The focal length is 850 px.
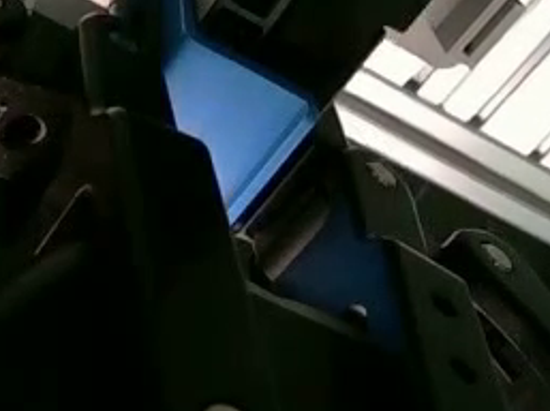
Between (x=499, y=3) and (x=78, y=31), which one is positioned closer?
(x=78, y=31)

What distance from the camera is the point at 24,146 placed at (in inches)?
4.21

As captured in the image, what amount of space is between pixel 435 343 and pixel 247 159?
48mm

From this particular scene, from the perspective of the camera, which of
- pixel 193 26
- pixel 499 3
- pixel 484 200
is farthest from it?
pixel 484 200

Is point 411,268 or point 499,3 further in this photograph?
point 499,3

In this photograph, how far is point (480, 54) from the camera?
38.4 cm

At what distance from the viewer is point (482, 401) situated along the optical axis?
9.3cm

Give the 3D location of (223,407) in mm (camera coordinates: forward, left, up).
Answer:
(71, 4, -16)

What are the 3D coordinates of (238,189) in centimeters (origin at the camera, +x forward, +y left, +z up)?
(13.7, 0.6, 0.3)

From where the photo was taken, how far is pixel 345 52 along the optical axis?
12.8 cm

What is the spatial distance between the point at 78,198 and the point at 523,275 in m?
0.069

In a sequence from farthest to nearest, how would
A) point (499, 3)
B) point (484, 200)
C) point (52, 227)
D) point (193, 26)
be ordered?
1. point (484, 200)
2. point (499, 3)
3. point (193, 26)
4. point (52, 227)

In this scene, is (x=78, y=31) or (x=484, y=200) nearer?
(x=78, y=31)

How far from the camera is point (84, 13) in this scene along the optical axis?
0.120 meters

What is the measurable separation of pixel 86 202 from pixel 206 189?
0.53 inches

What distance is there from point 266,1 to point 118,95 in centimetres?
3.2

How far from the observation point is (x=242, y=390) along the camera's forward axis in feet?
0.243

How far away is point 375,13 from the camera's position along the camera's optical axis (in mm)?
125

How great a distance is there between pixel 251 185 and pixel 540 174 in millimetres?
359

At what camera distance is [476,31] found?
14.82 inches

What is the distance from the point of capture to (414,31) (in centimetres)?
39.8

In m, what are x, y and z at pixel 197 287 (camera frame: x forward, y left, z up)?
(0.081, 0.007, -0.008)

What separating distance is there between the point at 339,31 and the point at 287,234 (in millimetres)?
31
